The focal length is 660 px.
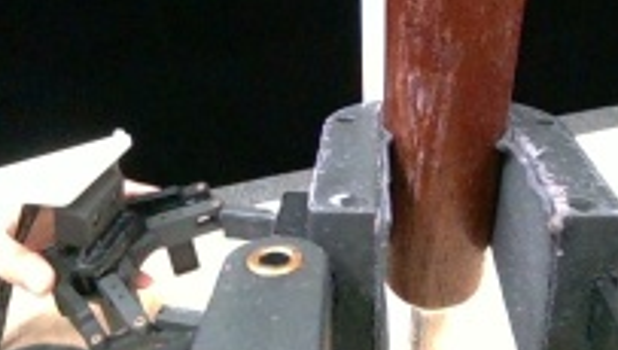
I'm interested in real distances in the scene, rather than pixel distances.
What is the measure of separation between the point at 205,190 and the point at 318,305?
381mm

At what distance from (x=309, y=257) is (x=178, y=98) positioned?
1.04 meters

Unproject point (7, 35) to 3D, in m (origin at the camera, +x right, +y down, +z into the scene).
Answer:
(-0.429, -0.203, 0.975)

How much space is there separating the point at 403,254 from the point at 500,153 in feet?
0.07

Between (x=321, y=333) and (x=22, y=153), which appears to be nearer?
(x=321, y=333)

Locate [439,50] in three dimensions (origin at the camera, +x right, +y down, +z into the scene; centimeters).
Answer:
(1.6, -1.5, 7.7)

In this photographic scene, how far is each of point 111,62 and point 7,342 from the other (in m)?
0.61

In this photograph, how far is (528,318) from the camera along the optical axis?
81mm

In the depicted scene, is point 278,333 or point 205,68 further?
point 205,68

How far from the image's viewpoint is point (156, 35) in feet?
3.32

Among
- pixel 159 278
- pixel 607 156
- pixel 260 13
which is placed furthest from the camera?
pixel 260 13

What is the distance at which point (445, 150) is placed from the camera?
0.09 metres

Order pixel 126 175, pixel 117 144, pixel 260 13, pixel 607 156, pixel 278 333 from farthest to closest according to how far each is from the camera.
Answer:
1. pixel 126 175
2. pixel 260 13
3. pixel 607 156
4. pixel 117 144
5. pixel 278 333

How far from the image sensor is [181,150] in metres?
1.15

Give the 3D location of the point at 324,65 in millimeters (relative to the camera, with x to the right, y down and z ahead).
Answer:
(27, -183, 1094)

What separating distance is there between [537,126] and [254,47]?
988mm

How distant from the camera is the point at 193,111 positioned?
3.626ft

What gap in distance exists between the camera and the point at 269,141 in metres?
1.17

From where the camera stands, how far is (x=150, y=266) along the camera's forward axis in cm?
54.2

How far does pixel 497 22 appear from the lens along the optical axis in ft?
0.25

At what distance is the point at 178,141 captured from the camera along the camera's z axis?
3.728 ft

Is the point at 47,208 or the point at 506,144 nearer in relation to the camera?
the point at 506,144

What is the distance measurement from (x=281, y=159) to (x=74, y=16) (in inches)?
16.52
